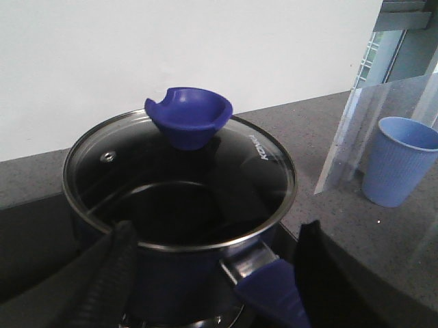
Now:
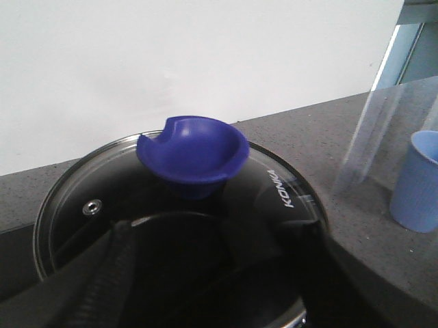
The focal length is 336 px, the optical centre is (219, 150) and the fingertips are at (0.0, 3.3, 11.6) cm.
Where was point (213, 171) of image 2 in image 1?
[205, 122]
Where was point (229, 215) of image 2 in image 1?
[217, 166]
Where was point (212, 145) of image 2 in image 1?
[204, 108]
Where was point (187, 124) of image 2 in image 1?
[184, 93]
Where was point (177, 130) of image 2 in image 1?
[176, 97]
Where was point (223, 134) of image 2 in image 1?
[213, 101]
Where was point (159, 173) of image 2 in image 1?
[162, 122]
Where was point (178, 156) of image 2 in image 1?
[177, 116]
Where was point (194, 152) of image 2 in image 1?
[190, 114]
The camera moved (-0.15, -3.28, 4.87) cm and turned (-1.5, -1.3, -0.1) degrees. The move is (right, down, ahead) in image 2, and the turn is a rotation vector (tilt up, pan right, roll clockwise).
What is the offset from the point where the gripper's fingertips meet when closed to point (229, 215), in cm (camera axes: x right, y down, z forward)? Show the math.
Match in image 1: (217, 166)
Lens distortion: small
Without the rotation = (217, 166) rotated by (1.5, 1.3, 0.1) degrees = (225, 157)
Disparity in y = 157 - 215 = -58 px
Pixels from centre = 157 - 150 = 7 px
Depth = (focal length * move down - pixels from centre * move ahead) / disparity = (336 * (-3.28) - 7 * 4.87) / (-58) = (-1102.08 - 34.09) / (-58) = -1136.17 / (-58) = 19.6 cm
Right of the camera = (x - centre x) * depth / focal length = (229 - 219) * 19.6 / 336 = 0.6 cm
Down from the camera = (y - centre y) * depth / focal length = (215 - 150) * 19.6 / 336 = 3.8 cm
Offset = (right, down, depth) - fingertips = (0.6, 3.8, 19.6) - (0.0, 3.3, 11.6) = (0.6, 0.5, 8.0) cm
Is that point where the fingertips would close? no
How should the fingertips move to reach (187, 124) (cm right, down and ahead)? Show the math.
Match in image 1: (184, 93)
Lens distortion: small
Without the rotation = (184, 93) rotated by (1.5, 1.3, 0.1) degrees = (192, 84)
Disparity in y = 84 - 124 = -40 px
Pixels from centre = 84 - 150 = -66 px
Depth = (focal length * move down - pixels from centre * move ahead) / disparity = (336 * (-3.28) - (-66) * 4.87) / (-40) = (-1102.08 - (-321.42)) / (-40) = -780.66 / (-40) = 19.5 cm
Right of the camera = (x - centre x) * depth / focal length = (187 - 219) * 19.5 / 336 = -1.9 cm
Down from the camera = (y - centre y) * depth / focal length = (124 - 150) * 19.5 / 336 = -1.5 cm
Offset = (right, down, depth) - fingertips = (-1.9, -1.5, 19.5) - (0.0, 3.3, 11.6) = (-1.9, -4.8, 7.9) cm
Is that point where the fingertips would close? no
